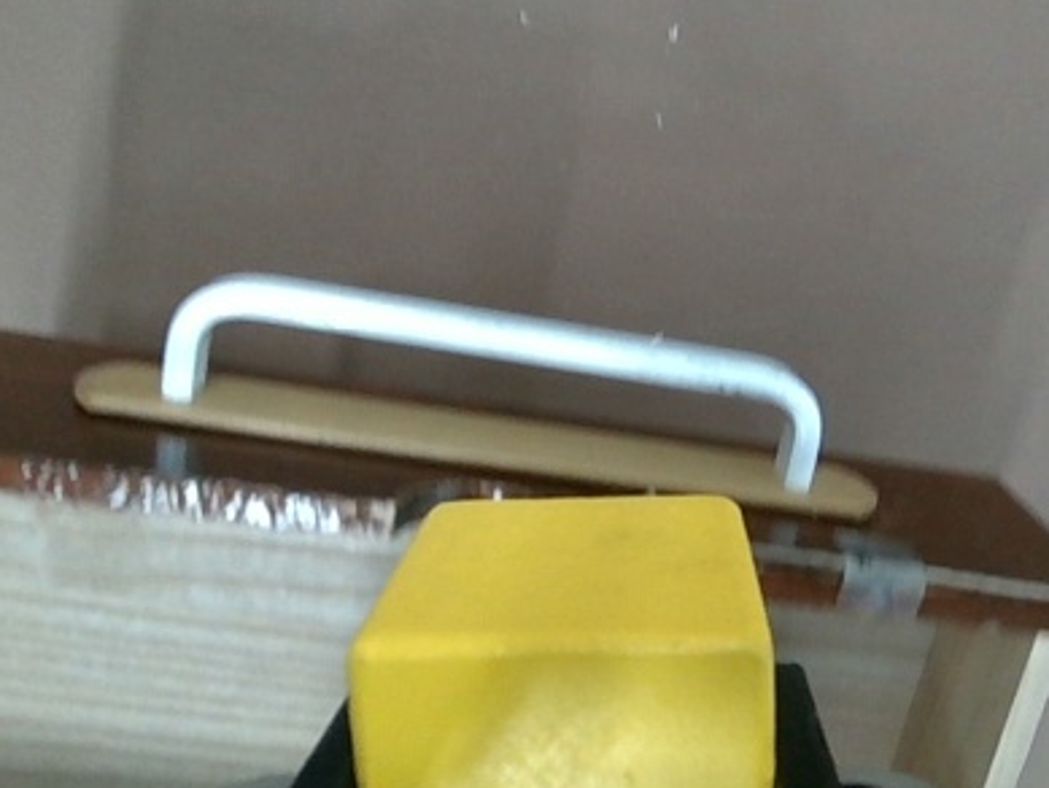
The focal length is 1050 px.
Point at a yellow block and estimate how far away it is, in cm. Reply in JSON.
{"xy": [564, 713], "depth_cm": 12.4}
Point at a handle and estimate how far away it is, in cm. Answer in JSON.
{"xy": [276, 300], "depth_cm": 25.0}
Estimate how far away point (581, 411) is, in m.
0.43
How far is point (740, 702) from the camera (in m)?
0.12
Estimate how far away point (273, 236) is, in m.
0.39
